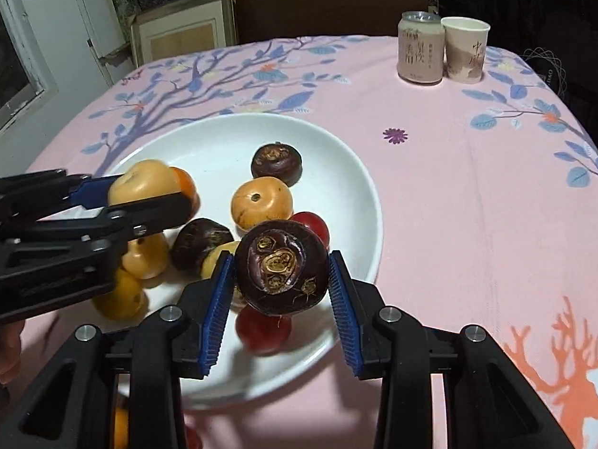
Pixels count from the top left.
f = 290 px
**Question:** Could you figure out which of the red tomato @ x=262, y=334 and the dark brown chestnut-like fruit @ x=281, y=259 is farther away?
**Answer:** The red tomato

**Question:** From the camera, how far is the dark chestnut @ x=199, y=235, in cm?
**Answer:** 19.2 centimeters

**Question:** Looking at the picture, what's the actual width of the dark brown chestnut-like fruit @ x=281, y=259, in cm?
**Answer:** 3.6 centimeters

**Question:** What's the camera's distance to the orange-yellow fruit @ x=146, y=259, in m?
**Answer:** 0.181 meters

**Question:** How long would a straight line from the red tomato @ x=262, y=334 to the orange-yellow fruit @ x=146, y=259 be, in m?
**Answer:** 0.098 meters

